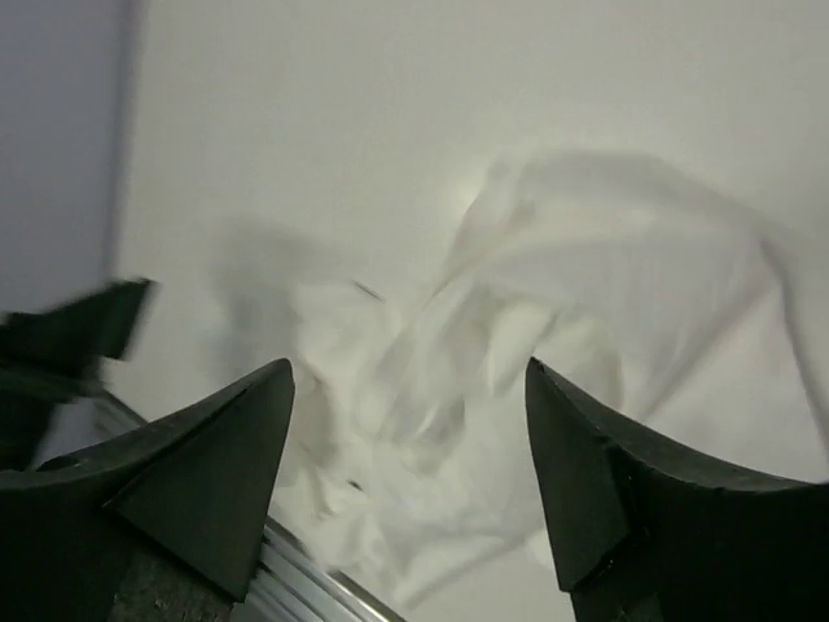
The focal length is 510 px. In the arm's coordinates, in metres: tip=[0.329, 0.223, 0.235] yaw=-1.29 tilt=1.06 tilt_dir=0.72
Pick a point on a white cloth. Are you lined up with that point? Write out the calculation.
White cloth: pixel (597, 264)
Going straight down, the gripper lands at: (634, 346)
Gap right in the image ≈ -0.024 m
Gap up in the image ≈ 0.055 m
Image right, in the arm's axes = (cos(yaw), sin(yaw)) = (cos(-1.29), sin(-1.29)) = (0.277, -0.961)
Image up, in the arm's axes = (-sin(yaw), cos(yaw)) = (0.961, 0.277)
Move = gap right · image right + gap up · image up = -0.024 · (0.277, -0.961) + 0.055 · (0.961, 0.277) = (0.046, 0.038) m
New position = tip + move = (0.329, 0.223) + (0.046, 0.038) = (0.375, 0.261) m
Length of the move = √(0.046² + 0.038²) = 0.060 m
Lined up (within 0.02 m)? 0.060 ≥ 0.02, so no
